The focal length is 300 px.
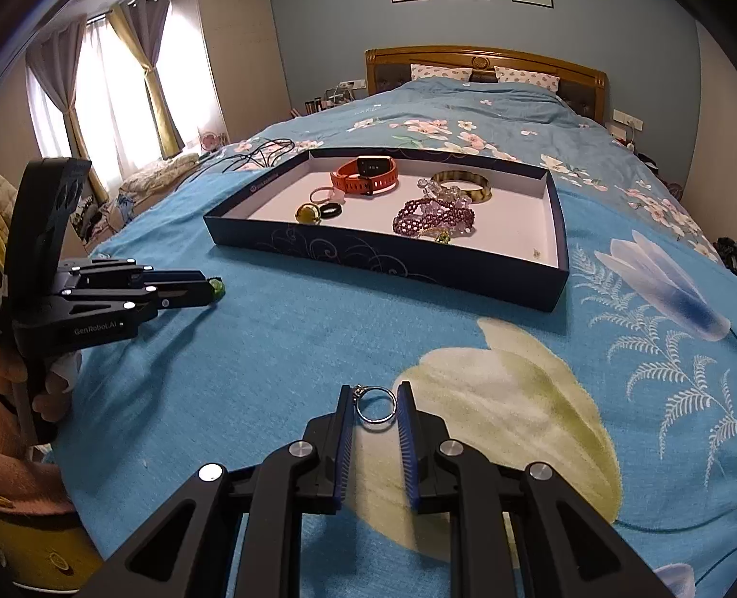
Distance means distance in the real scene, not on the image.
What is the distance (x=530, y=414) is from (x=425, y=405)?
0.164 ft

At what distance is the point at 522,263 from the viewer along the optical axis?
0.464ft

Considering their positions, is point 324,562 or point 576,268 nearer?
point 324,562

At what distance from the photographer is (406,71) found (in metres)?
1.71

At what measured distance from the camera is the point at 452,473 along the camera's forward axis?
65 millimetres

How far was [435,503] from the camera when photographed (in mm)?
58

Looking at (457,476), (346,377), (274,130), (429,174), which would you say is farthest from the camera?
(274,130)

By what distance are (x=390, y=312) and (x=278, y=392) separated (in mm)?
76

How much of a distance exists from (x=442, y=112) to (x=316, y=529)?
1111mm

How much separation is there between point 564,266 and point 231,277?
0.23m

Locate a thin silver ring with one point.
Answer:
[375,407]

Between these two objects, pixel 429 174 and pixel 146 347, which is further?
pixel 429 174

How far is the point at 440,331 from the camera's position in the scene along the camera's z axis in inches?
6.09

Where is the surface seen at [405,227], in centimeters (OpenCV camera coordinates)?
(2.9, -5.6, 22.5)

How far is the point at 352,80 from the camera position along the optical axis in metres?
2.05

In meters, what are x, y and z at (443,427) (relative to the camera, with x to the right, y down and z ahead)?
(0.024, 0.041, 0.085)

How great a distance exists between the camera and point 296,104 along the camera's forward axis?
244.1cm

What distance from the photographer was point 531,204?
0.25 meters
